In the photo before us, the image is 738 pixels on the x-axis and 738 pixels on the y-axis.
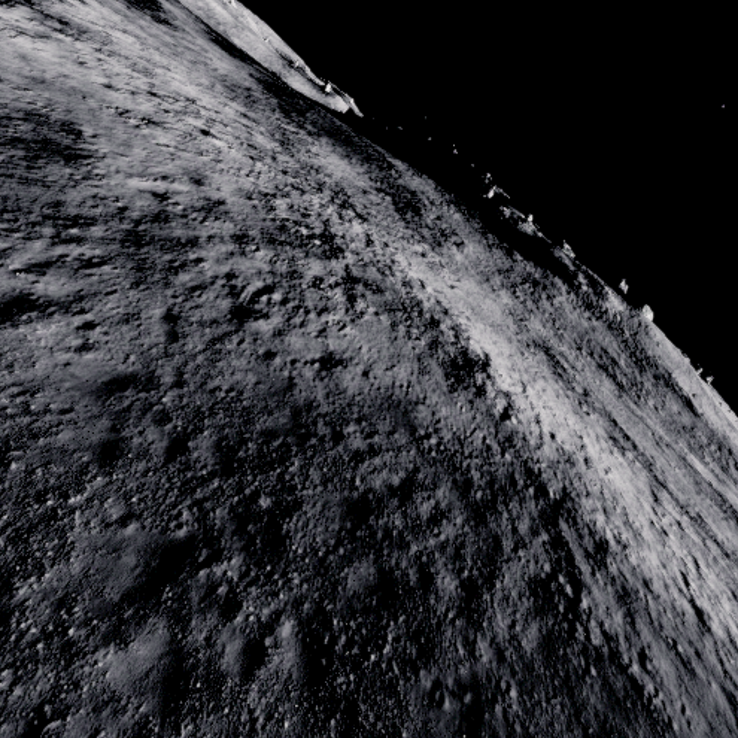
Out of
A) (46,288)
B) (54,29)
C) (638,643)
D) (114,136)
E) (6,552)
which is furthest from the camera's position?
(54,29)

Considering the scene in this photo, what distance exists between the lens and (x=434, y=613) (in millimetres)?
9663

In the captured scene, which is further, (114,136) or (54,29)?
(54,29)

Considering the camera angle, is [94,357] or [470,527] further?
[470,527]

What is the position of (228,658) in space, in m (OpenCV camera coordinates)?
(-2.07, 4.31, 7.21)

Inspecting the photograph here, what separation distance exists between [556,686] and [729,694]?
7.17 m

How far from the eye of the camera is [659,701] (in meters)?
10.9

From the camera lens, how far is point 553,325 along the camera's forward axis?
56355 mm

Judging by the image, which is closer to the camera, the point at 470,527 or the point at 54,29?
the point at 470,527

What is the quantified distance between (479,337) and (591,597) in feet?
61.6

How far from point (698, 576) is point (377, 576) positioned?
16850 mm

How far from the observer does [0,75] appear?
55.4ft

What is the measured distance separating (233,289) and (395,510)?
8573mm

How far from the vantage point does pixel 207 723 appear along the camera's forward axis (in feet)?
21.3

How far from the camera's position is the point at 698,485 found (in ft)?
130

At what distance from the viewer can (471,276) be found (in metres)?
50.1

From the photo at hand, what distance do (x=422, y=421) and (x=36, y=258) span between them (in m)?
11.2

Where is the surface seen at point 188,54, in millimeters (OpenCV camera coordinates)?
(-18877, -33206, 51121)

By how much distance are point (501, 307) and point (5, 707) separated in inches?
1805

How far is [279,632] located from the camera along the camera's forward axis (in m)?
7.86

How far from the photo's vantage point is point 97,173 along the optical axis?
15902mm

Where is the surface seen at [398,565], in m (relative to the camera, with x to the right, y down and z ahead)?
(0.66, 4.19, 10.15)

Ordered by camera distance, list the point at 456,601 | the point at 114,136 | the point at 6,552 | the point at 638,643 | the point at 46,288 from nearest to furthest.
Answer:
the point at 6,552
the point at 456,601
the point at 46,288
the point at 638,643
the point at 114,136
